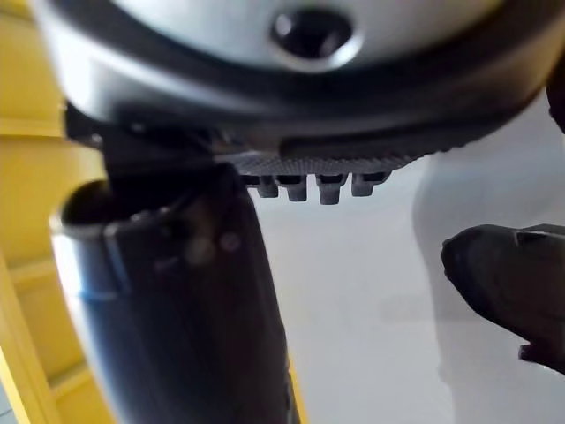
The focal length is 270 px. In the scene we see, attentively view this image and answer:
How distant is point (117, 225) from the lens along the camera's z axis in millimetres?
57

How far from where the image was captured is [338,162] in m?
0.072

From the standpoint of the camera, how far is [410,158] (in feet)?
0.226

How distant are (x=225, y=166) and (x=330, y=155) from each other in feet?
0.090

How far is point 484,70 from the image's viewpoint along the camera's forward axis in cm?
5.1

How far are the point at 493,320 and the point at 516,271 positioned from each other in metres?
0.018

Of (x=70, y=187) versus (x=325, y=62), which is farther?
(x=70, y=187)

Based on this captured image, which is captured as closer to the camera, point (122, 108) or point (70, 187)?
point (122, 108)

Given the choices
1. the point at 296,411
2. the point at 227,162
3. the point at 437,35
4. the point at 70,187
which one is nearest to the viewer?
the point at 437,35

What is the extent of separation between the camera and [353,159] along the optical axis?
0.068m

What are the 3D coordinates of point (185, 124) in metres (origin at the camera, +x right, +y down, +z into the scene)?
(-0.022, -0.020, 0.056)

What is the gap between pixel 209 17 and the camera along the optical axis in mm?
49

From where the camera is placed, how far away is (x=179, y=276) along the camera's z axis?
5.6cm

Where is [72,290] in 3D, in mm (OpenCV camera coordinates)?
(-53, 18, 65)

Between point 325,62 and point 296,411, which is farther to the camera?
point 296,411

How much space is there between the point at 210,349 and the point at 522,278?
9.3cm

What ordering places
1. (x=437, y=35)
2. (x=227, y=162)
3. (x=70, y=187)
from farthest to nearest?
(x=70, y=187) → (x=227, y=162) → (x=437, y=35)

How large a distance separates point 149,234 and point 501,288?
0.334ft

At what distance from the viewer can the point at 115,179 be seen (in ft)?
0.208

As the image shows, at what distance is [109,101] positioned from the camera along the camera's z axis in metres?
0.055

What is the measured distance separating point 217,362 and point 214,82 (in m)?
0.061

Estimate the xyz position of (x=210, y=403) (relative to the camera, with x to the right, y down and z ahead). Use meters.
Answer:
(-0.022, 0.051, 0.073)

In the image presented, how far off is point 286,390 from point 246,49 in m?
0.103
